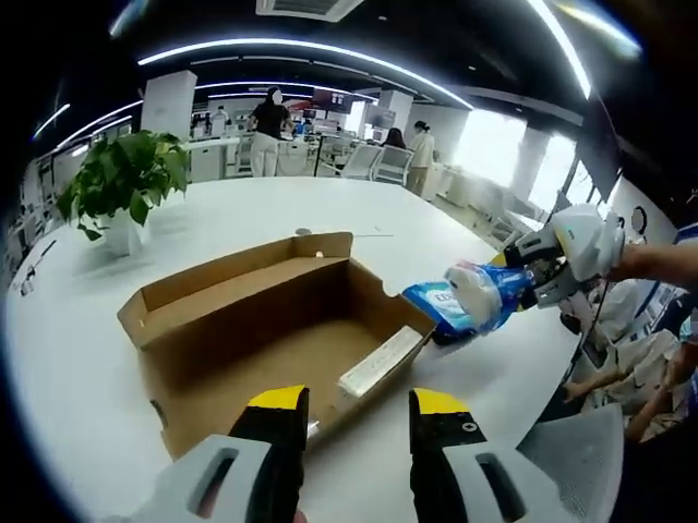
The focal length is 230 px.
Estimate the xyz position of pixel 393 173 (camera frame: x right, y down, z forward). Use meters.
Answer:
(0.441, -1.431, 2.760)

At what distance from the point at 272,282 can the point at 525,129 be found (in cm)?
481.2

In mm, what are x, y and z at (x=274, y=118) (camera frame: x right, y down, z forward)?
(-948, -1828, 1940)

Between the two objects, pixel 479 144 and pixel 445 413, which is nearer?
pixel 445 413

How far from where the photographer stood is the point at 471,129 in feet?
11.508

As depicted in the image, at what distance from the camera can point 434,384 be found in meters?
0.284

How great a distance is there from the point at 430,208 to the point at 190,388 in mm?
1030

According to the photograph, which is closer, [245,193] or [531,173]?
[245,193]

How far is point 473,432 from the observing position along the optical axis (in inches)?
2.49

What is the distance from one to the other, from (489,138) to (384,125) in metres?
2.216

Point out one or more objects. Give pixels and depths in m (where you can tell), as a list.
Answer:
- long white carton (376, 363): 0.223 m
- potted green plant (113, 180)
- open cardboard shoe box (251, 328): 0.249 m
- round white table (436, 262): 0.563 m

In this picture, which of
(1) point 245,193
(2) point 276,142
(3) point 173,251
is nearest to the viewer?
(3) point 173,251

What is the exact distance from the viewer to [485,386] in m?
0.290

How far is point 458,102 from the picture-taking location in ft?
11.106

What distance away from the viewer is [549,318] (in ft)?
1.579

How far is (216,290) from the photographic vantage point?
0.277 metres

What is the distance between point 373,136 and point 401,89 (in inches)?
95.39

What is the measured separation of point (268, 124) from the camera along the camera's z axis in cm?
195.4
